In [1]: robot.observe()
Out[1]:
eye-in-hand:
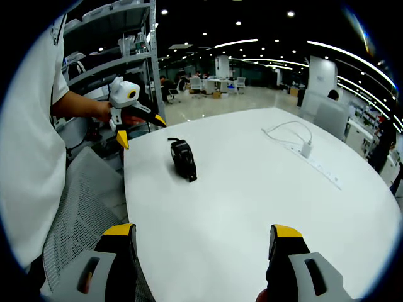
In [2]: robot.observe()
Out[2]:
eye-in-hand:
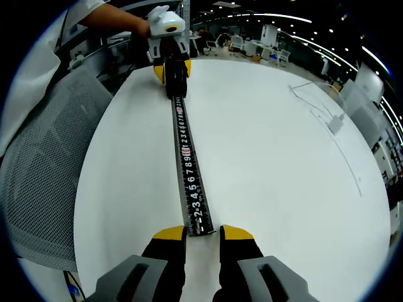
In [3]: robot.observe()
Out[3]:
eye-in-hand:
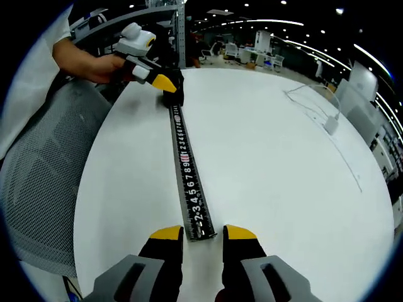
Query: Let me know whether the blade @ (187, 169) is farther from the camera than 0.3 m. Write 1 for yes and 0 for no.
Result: 0
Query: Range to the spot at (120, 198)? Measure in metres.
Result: 0.143 m.
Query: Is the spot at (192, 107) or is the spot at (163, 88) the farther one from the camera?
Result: The spot at (192, 107).
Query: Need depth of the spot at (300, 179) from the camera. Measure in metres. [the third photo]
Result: 0.163 m.
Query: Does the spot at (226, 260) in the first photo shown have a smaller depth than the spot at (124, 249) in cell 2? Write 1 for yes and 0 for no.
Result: 0
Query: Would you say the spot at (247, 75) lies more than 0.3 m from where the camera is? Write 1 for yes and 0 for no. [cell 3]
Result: 1
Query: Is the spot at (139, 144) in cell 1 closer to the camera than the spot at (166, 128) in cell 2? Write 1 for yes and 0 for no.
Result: 0
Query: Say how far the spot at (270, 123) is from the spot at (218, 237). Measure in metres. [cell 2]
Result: 0.212 m.
